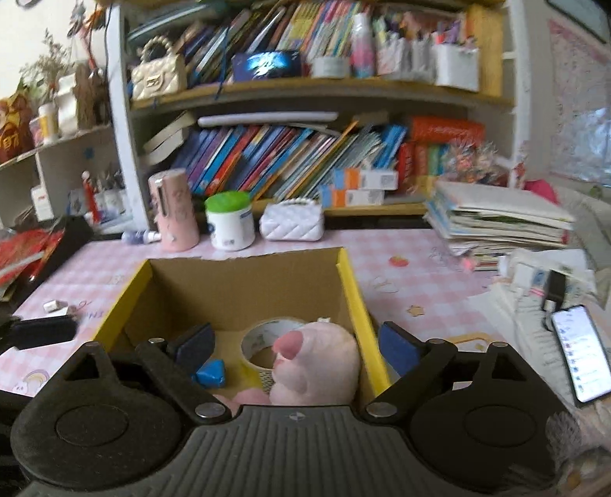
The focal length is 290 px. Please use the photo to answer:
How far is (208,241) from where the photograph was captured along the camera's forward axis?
62.0cm

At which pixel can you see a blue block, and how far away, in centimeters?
(212, 373), 28.4 centimeters

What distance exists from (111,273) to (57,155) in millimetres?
589

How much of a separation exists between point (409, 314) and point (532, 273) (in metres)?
0.24

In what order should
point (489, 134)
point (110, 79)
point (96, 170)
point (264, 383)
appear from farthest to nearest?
1. point (96, 170)
2. point (489, 134)
3. point (110, 79)
4. point (264, 383)

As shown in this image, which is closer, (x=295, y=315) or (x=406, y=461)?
(x=406, y=461)

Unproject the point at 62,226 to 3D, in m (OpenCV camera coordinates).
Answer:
(-0.649, -0.066, 0.583)

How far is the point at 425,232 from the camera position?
0.63 meters

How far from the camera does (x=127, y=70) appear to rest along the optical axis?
0.48 meters

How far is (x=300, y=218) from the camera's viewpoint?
575 millimetres

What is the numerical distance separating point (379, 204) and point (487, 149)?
350 mm

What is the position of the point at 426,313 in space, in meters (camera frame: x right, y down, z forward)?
(0.177, 0.094, 0.393)

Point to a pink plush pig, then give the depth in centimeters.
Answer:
(317, 367), 20.6 centimeters

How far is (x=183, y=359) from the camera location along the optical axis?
9.7 centimetres

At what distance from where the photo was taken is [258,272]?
0.32m

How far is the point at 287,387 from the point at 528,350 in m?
0.33

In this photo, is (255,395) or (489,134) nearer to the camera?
(255,395)

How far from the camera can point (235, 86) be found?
521 mm

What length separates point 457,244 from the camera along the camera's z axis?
48.4 centimetres

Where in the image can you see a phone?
(582, 352)
